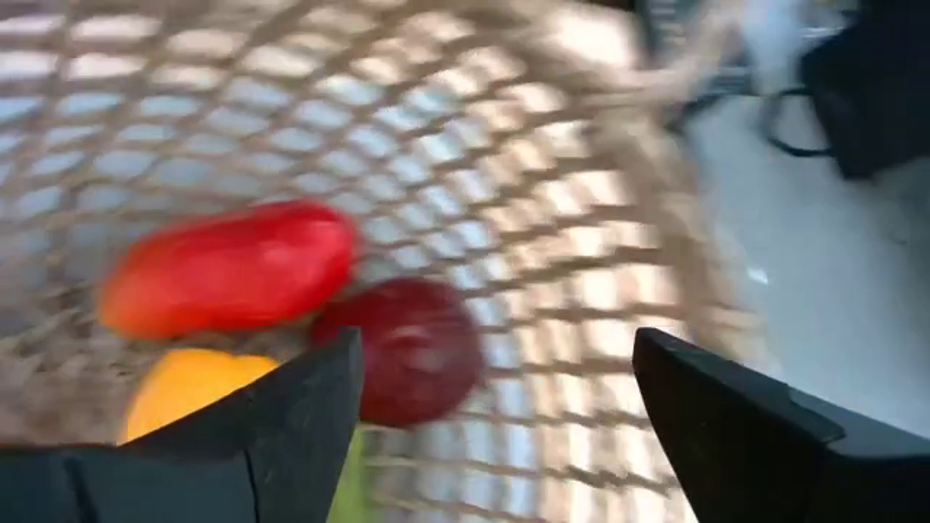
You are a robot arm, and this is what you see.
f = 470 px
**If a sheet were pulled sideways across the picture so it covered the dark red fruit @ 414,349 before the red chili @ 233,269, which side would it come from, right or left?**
Right.

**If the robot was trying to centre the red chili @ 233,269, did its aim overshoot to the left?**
No.

